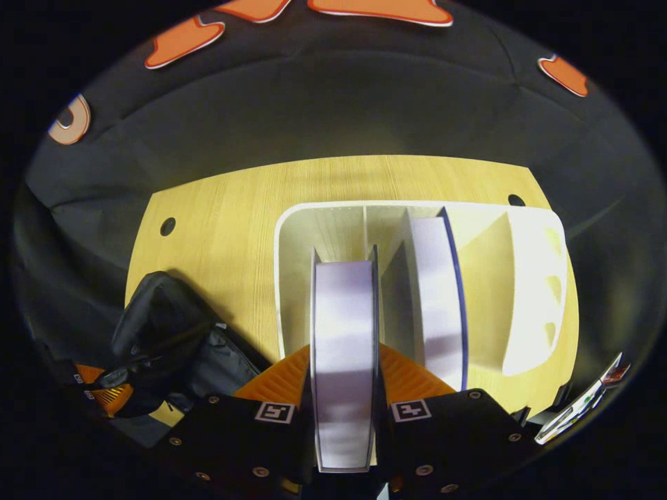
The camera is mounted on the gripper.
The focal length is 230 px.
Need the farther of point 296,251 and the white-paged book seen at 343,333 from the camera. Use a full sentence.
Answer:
Of point 296,251 and the white-paged book seen at 343,333, the one sitting further away is point 296,251.
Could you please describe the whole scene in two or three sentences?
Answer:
A gripper with orange fingers holds a thick, pale-edged object with dark covers, which looks like a book, above a white divided holder. A similar object stands in another section of the holder. Everything is on a light wooden surface, with black material behind it and a black and orange device to the left.
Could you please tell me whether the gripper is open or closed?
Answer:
Closed around an object
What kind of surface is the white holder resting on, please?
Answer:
A light wooden tabletop
